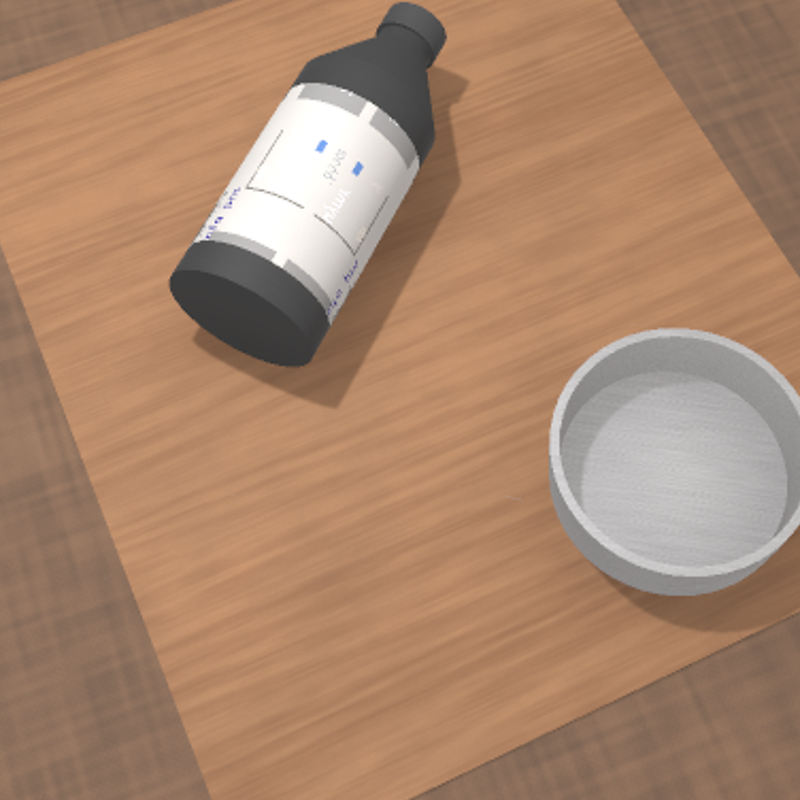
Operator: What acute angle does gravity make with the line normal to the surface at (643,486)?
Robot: approximately 0°
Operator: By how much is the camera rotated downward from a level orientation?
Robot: approximately 65°
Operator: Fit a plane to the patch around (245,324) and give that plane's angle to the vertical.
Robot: approximately 0°
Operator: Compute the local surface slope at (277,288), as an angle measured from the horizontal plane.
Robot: approximately 31°
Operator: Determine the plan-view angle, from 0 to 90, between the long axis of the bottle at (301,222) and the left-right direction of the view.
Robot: approximately 64°
